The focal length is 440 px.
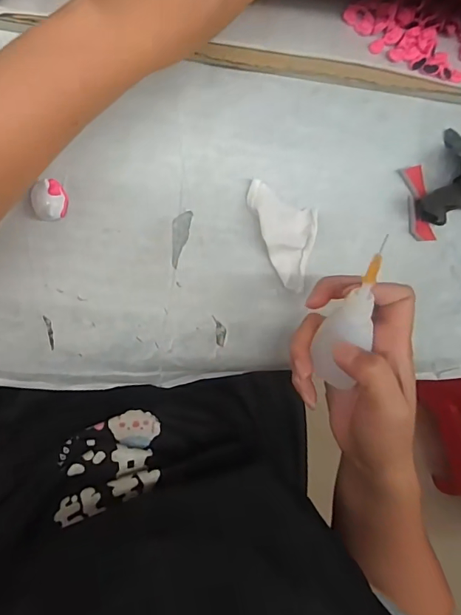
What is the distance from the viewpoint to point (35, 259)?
27.5cm

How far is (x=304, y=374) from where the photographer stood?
28.5 centimetres

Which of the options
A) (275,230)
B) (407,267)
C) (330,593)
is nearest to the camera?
(330,593)

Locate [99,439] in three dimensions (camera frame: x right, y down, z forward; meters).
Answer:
(-0.100, 0.097, 0.325)

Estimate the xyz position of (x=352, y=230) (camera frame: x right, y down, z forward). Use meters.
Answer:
(0.090, -0.061, 0.341)

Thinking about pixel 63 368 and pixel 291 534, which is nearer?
pixel 291 534

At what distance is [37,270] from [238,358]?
0.15 metres

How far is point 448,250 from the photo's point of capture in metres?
0.37

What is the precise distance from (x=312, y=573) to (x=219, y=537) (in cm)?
5.2

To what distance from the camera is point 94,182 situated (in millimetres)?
279

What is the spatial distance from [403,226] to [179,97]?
19.7cm

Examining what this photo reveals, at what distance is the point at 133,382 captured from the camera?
1.033 ft

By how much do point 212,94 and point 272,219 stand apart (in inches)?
3.94

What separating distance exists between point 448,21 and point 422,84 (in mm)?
49

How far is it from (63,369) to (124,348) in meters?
0.04

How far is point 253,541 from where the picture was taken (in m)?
0.24

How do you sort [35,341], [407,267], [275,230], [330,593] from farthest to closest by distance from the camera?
[407,267] > [275,230] > [35,341] > [330,593]

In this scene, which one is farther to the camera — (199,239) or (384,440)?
(199,239)

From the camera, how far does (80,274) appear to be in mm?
284

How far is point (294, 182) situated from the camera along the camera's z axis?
324 millimetres

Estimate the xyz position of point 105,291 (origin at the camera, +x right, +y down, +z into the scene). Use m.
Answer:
(-0.088, -0.012, 0.291)

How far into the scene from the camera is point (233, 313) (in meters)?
0.32

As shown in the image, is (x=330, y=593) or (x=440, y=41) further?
(x=440, y=41)
